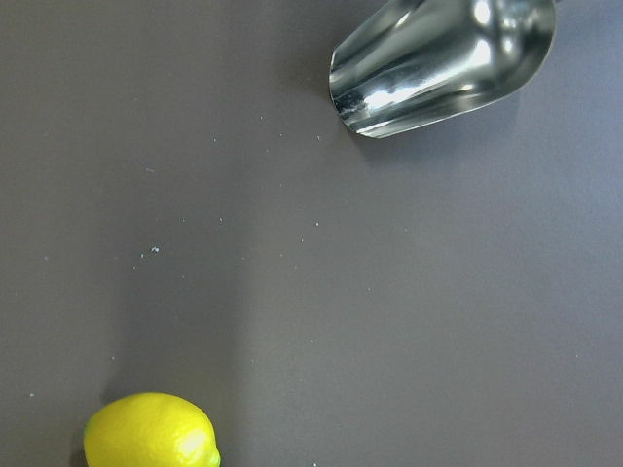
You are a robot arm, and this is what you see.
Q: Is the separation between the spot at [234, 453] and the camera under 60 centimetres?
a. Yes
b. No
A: a. Yes
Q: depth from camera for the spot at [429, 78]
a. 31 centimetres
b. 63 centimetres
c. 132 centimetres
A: a. 31 centimetres
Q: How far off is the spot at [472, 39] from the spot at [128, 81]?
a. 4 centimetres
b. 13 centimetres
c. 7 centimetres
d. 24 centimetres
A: d. 24 centimetres
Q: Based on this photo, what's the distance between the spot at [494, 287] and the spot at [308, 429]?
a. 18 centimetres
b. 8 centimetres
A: a. 18 centimetres
